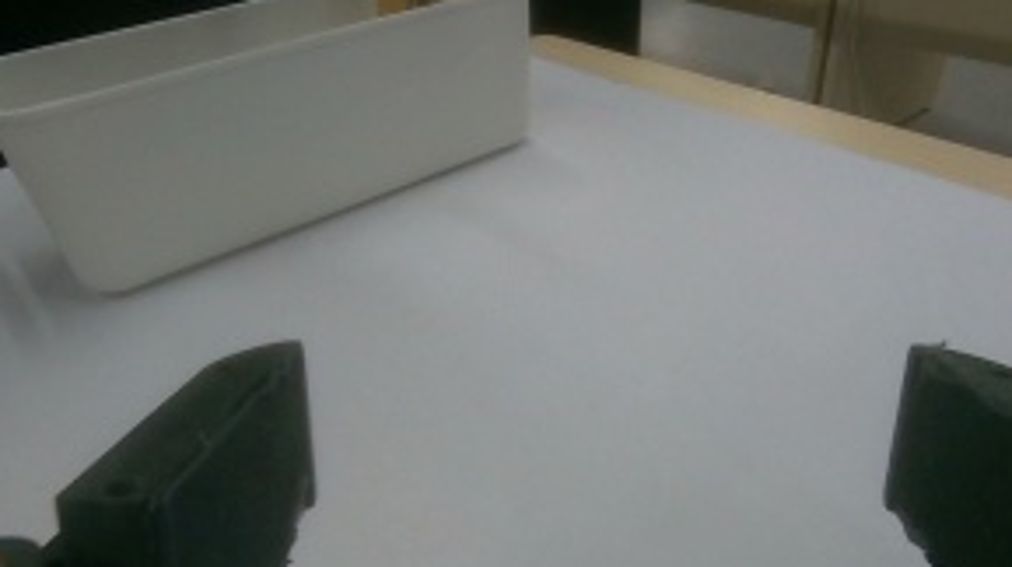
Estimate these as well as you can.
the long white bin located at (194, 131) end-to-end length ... 25.8 cm
